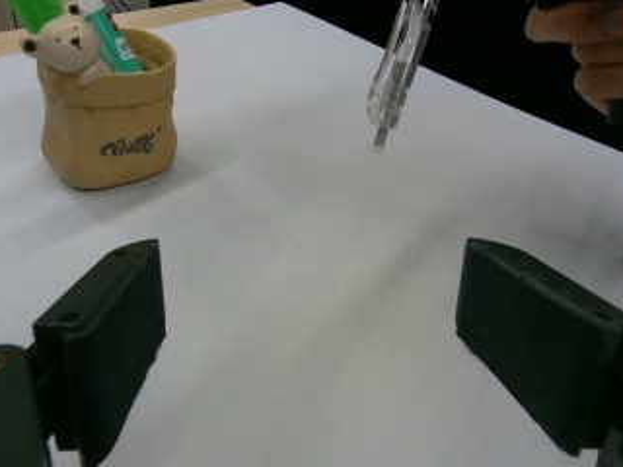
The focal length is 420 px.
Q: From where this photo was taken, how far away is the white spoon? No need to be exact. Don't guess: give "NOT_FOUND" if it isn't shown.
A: NOT_FOUND
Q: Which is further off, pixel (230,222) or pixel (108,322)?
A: I think pixel (230,222).
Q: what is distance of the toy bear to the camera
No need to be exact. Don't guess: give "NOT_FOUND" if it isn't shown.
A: Estimated at 19 centimetres.
